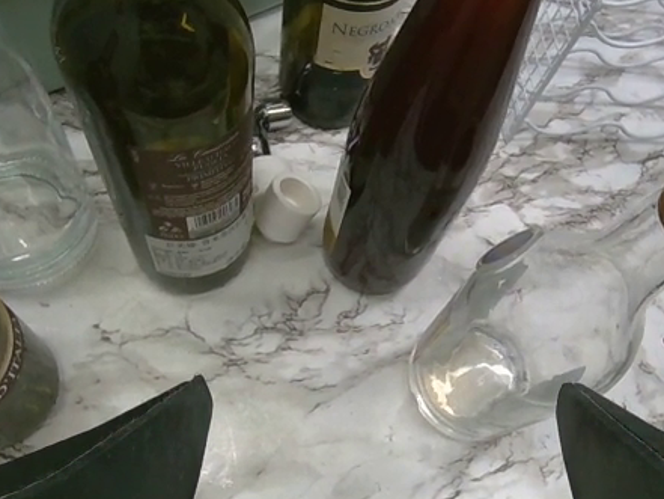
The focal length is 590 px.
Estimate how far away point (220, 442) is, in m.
0.356
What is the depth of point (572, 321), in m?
0.262
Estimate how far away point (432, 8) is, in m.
0.225
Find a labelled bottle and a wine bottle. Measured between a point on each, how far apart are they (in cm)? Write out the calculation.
Labelled bottle: at (550, 306), depth ≈ 26.5 cm
Wine bottle: at (426, 124), depth ≈ 25.9 cm
Offset across the image ≈ 9.7 cm
Depth offset = 26.5 − 25.9 = 0.6 cm
Total distance = √(offset across the image² + depth offset²) = √(9.7² + 0.6²) = 9.7 cm
